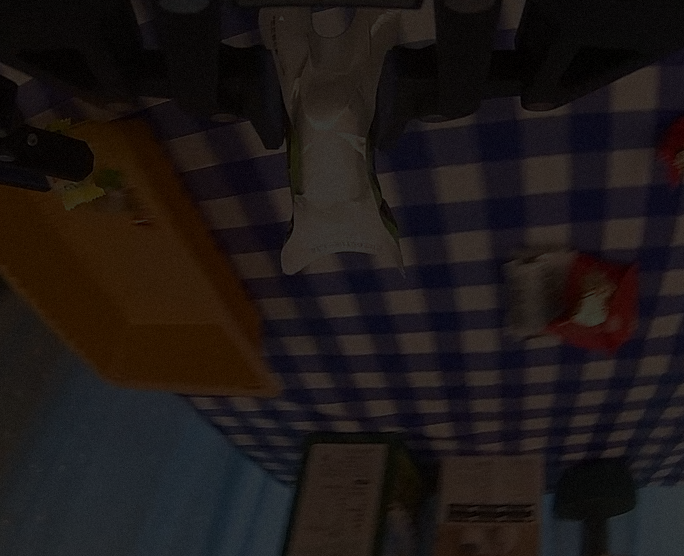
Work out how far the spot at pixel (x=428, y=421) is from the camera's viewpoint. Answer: 52.7 centimetres
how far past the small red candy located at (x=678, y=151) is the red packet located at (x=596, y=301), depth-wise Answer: 8.6 centimetres
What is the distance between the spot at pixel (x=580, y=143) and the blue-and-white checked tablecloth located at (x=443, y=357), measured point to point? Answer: 23.7 centimetres
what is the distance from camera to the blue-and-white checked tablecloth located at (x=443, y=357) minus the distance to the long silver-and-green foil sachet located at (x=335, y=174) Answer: 28.1 centimetres
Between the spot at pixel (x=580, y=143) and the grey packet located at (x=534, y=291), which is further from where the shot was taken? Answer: the grey packet located at (x=534, y=291)
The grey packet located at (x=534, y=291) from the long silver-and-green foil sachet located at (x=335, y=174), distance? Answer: 22.6 centimetres
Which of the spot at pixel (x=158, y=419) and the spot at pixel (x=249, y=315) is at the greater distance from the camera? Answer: the spot at pixel (x=158, y=419)
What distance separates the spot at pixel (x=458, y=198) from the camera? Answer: 30.6 centimetres
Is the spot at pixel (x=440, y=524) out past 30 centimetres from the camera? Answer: yes
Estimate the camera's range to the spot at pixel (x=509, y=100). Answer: 24.8 centimetres
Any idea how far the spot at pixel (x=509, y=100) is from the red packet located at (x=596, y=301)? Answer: 15.5 centimetres
